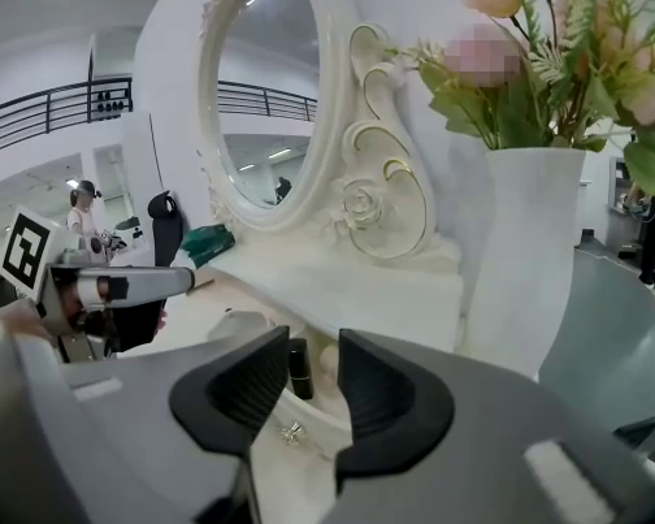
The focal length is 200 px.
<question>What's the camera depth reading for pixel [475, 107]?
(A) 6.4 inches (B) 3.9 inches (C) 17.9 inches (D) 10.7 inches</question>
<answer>(B)</answer>
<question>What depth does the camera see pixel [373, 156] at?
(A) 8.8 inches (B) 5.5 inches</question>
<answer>(A)</answer>
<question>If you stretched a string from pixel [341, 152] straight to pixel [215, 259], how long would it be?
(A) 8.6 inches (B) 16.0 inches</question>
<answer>(B)</answer>
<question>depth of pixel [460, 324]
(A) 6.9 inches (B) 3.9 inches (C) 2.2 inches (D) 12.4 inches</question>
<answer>(A)</answer>
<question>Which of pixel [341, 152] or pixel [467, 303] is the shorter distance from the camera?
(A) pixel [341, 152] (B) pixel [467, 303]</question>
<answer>(B)</answer>
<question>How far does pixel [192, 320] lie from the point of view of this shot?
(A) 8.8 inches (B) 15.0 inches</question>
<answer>(B)</answer>
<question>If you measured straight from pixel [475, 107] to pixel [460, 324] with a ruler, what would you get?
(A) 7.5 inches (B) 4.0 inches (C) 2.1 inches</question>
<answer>(A)</answer>
